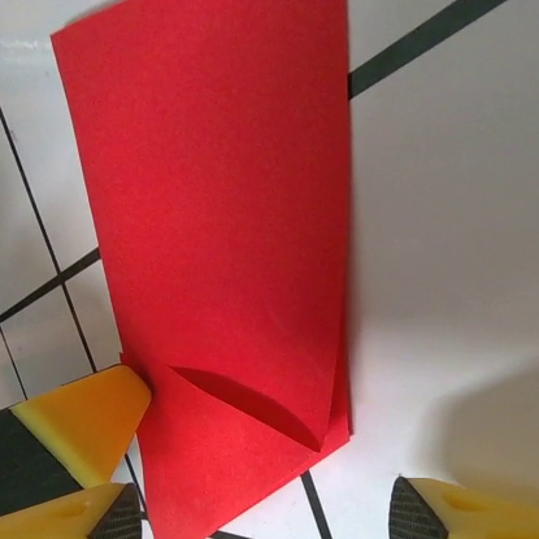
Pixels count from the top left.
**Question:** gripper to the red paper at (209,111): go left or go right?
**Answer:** left

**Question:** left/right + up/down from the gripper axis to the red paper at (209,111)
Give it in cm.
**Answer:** 1.2 centimeters to the left and 6.3 centimeters up

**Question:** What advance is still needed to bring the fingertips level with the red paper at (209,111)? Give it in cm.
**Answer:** 5.4 centimeters

